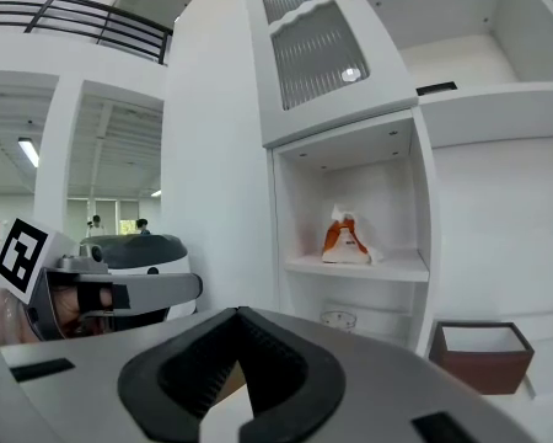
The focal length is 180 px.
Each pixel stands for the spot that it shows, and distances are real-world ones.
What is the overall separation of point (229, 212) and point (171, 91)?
1426mm

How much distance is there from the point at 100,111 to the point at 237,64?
1.807 metres

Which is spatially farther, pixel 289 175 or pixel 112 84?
pixel 112 84

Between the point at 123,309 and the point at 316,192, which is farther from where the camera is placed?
the point at 316,192

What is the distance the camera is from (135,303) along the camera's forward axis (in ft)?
0.373

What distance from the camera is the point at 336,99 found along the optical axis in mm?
292

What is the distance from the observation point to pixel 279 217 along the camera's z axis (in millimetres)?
392

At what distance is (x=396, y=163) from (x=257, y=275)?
2.089 ft

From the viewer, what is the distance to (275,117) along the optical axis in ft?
1.196

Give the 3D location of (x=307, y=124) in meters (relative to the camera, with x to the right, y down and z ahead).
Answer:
(0.063, -0.177, 0.326)

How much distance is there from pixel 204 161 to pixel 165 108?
3.366ft

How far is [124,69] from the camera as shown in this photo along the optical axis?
103.6cm

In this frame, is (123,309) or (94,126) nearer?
(123,309)

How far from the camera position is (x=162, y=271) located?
689 millimetres

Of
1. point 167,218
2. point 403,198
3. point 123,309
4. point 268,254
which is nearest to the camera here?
point 123,309

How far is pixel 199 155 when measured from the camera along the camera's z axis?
3.344ft

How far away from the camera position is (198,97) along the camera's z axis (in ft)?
3.376

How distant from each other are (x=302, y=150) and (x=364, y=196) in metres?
0.244

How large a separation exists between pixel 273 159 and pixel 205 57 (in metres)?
1.256

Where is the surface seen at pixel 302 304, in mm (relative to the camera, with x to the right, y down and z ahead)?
(70, 205, 447)

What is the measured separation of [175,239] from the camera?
83.0 centimetres

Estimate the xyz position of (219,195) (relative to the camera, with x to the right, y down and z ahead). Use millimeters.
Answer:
(-291, -137, 917)

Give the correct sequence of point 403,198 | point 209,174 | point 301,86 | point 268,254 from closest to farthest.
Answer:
point 301,86, point 403,198, point 268,254, point 209,174
